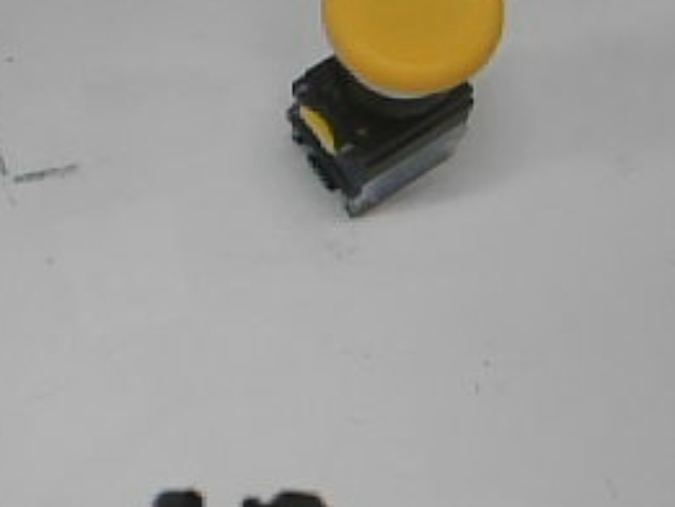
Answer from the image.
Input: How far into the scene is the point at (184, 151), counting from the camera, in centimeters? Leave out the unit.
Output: 32.9
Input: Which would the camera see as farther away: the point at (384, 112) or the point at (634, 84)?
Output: point at (634, 84)
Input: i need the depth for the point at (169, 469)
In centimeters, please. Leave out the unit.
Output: 30.2
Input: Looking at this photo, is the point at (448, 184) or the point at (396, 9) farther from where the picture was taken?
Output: point at (448, 184)
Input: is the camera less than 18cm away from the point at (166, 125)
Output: No
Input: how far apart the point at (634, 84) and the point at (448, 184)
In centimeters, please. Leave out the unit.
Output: 5.9
